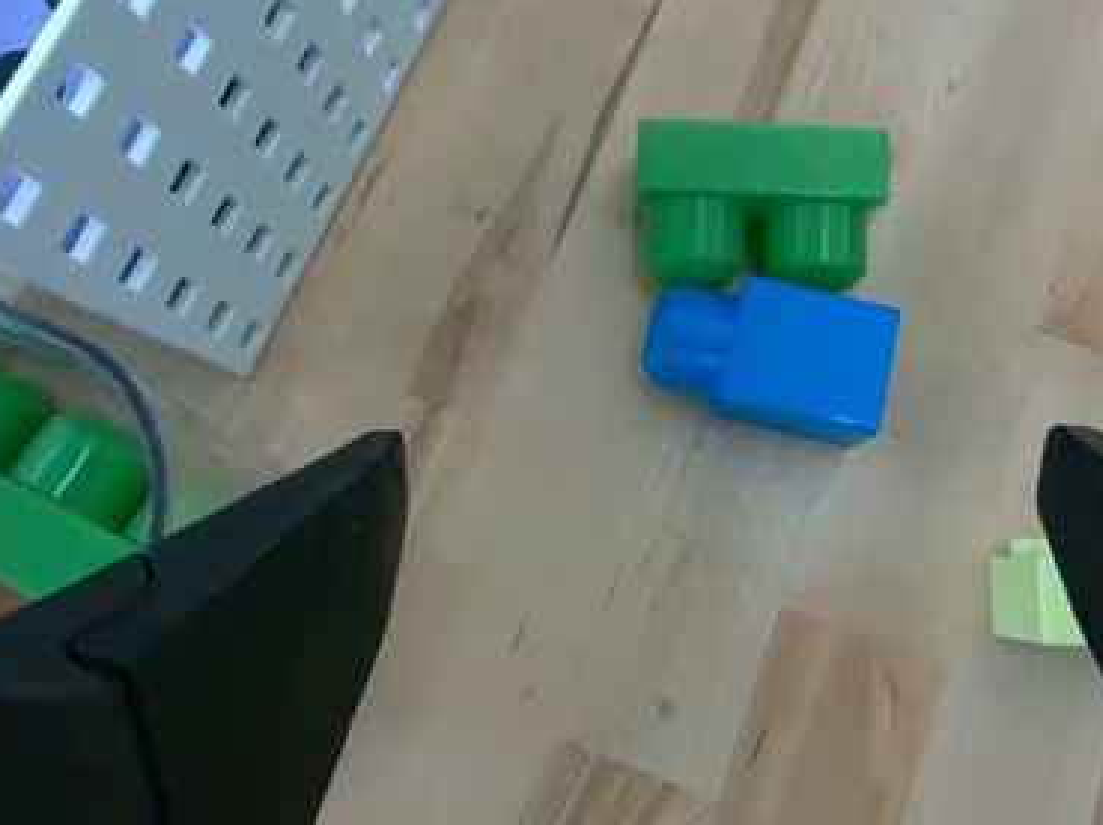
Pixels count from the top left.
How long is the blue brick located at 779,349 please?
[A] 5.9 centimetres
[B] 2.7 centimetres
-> [A] 5.9 centimetres
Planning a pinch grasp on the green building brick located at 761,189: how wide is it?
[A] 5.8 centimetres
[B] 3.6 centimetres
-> [B] 3.6 centimetres
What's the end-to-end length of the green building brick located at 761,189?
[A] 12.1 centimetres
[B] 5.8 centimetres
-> [B] 5.8 centimetres
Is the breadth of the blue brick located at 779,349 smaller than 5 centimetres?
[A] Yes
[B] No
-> [A] Yes
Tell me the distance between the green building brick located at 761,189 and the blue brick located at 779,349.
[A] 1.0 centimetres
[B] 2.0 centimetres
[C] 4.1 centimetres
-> [C] 4.1 centimetres
